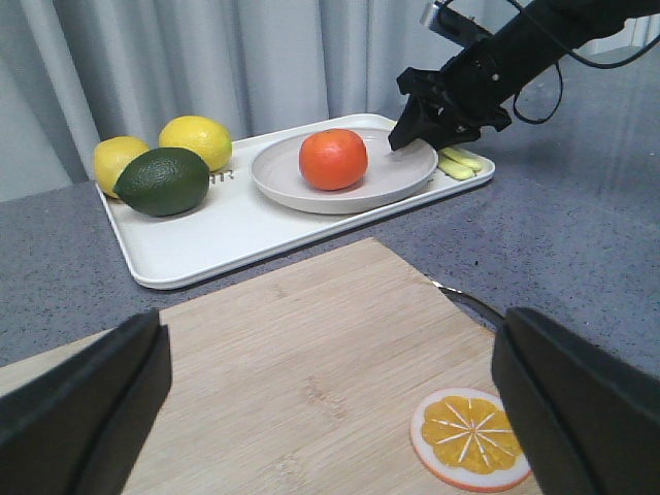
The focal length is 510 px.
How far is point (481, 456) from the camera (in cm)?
23.6
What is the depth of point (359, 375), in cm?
28.8
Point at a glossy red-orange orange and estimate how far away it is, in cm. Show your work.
Location: (333, 160)
Edge pixels: (299, 159), (367, 159)
Size in pixels = 367 − 299 = 68 px
Actual size ≈ 6.8 cm
Depth = focal length × actual size / size in pixels = 510 × 6.8 / 68 = 51.0 cm
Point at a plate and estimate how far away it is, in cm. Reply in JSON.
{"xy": [397, 174], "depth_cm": 55.7}
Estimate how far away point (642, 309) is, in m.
0.346
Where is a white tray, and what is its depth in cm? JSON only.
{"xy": [239, 227], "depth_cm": 47.1}
